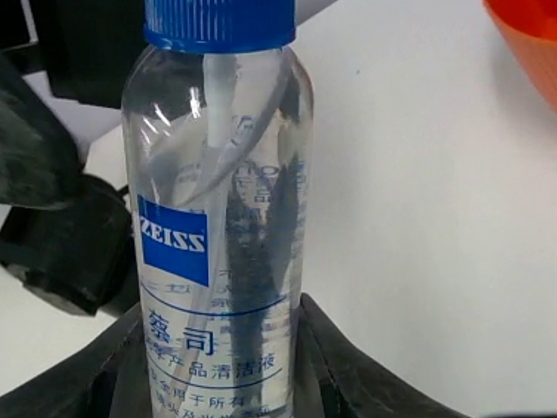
Operator: What's the camera depth reading for the point at <226, 247>? (Unit: m)
Robot: About 0.097 m
Operator: Which sits closer to the camera, the point at <135, 155> or the point at <497, 368>, in this frame?
Robot: The point at <135, 155>
Operator: Estimate the distance from the camera to the point at <442, 45>. (Unit: m)
Robot: About 0.419 m
Operator: Compare the depth of the point at <497, 14> and the point at <80, 129>; which is closer to the camera?
Robot: The point at <497, 14>
Operator: Need depth of the point at <2, 285> from the camera. (Unit: m)
Robot: About 0.747 m
Operator: how far between the point at <2, 285> and the point at <135, 155>
(Unit: m)
Robot: About 0.744 m
